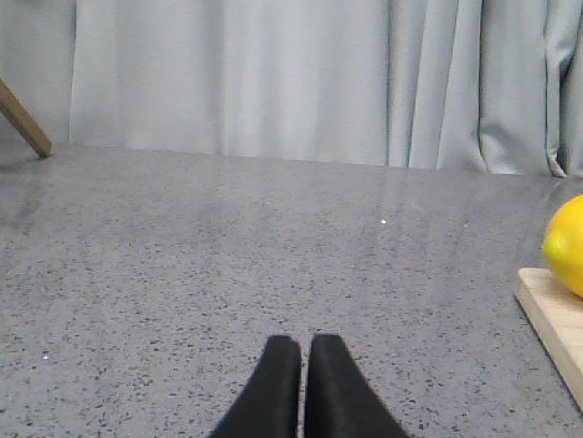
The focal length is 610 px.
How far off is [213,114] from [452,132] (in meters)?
0.28

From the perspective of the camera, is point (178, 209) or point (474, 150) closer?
point (178, 209)

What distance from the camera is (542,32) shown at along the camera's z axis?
0.64 metres

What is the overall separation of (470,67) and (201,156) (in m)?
0.32

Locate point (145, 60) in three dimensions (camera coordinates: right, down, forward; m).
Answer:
(-0.163, -0.178, 0.687)

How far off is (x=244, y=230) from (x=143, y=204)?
0.350 feet

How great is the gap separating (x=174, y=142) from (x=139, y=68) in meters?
0.09

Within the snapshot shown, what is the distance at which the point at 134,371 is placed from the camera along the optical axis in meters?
0.30

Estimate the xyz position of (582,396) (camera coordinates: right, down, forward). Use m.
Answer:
(0.134, 0.081, 0.283)

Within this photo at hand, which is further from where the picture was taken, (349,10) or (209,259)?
(349,10)

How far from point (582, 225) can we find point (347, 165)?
0.39 metres

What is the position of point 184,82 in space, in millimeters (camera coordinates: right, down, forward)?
(-122, -156, 698)

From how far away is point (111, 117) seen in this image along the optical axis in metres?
0.71

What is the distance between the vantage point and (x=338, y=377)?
0.10 meters

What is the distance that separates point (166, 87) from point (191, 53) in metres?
0.05

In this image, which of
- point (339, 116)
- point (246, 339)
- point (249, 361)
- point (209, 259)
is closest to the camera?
point (249, 361)

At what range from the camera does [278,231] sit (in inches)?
19.33

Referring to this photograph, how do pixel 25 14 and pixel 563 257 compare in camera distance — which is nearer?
pixel 563 257

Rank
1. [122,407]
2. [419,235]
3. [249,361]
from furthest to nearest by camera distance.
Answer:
[419,235] → [249,361] → [122,407]

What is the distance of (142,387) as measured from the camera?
0.29 meters

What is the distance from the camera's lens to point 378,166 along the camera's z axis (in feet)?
2.31

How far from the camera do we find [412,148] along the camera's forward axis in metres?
0.71

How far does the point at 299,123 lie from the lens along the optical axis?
0.71 m
